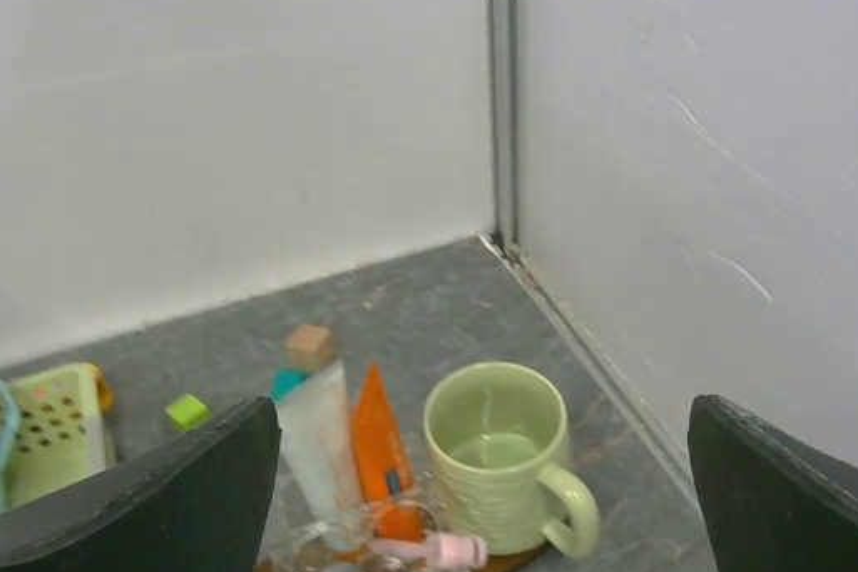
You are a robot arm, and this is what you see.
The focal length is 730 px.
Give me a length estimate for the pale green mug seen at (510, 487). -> around 124 mm
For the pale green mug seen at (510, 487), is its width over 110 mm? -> no
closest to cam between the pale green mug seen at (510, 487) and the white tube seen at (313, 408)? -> the white tube
